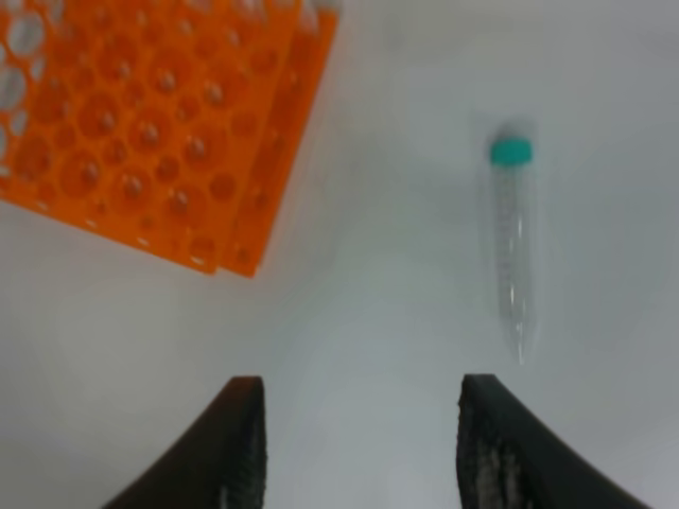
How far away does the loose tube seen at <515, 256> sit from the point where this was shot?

35.2 centimetres, roughly.

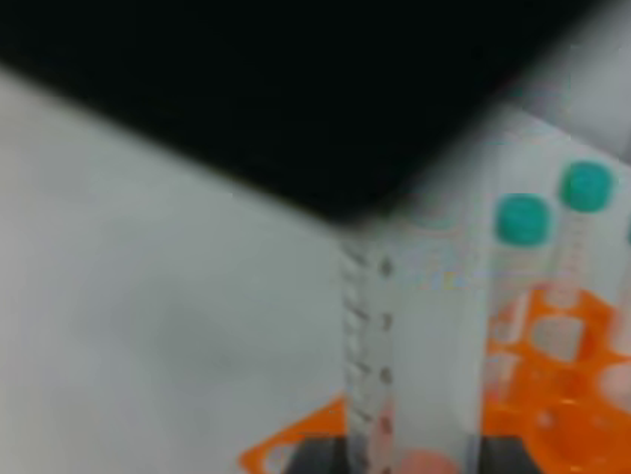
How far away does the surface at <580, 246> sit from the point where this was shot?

36.5 centimetres, roughly.

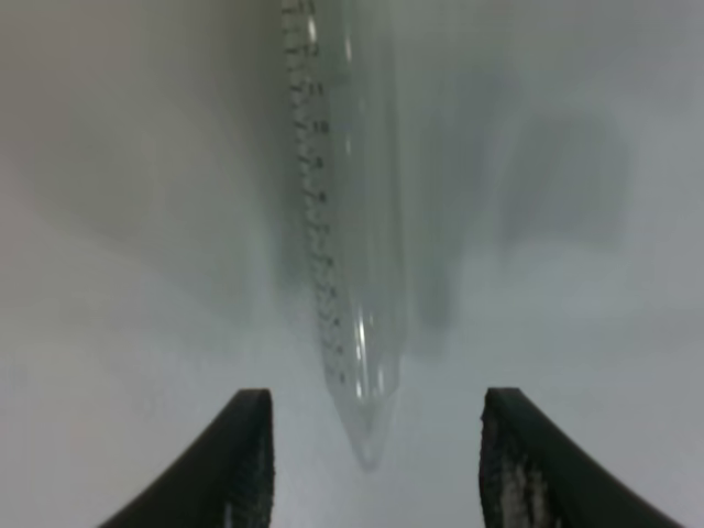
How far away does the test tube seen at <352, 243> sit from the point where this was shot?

14.5 centimetres, roughly.

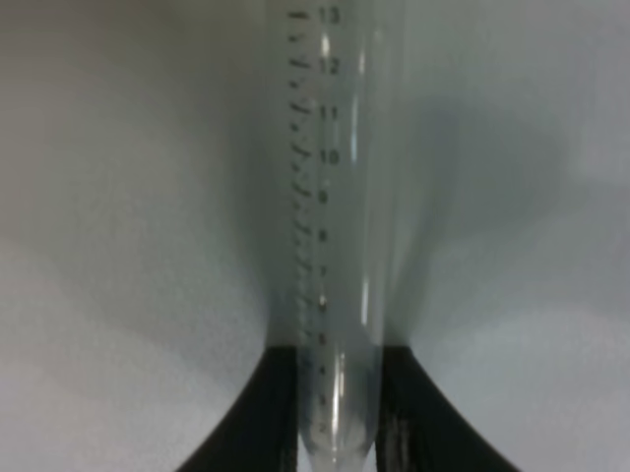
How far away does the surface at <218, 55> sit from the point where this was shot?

10.3 centimetres, roughly.

